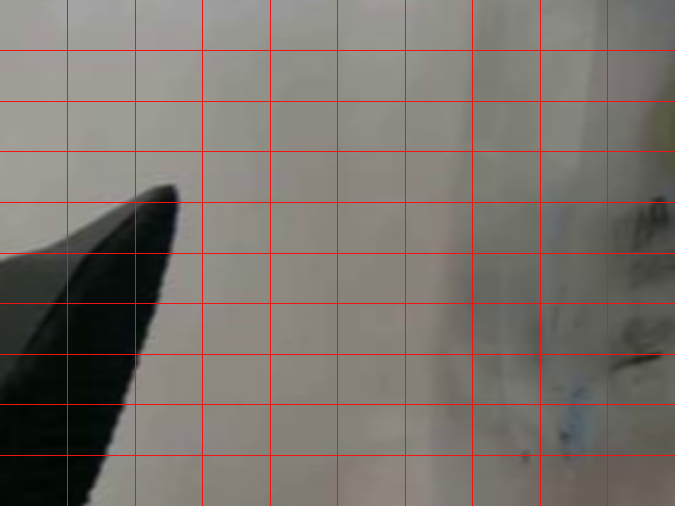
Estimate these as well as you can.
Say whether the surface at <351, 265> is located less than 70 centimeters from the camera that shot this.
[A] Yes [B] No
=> A
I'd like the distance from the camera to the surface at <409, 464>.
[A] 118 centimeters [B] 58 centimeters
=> B
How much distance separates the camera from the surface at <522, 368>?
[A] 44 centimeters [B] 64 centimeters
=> A
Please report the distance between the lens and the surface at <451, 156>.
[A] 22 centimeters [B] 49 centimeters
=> B
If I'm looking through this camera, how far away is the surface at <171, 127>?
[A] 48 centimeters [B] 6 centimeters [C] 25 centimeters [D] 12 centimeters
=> A
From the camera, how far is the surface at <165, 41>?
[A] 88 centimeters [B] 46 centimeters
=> B
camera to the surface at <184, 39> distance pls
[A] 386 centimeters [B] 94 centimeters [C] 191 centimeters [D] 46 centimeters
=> D
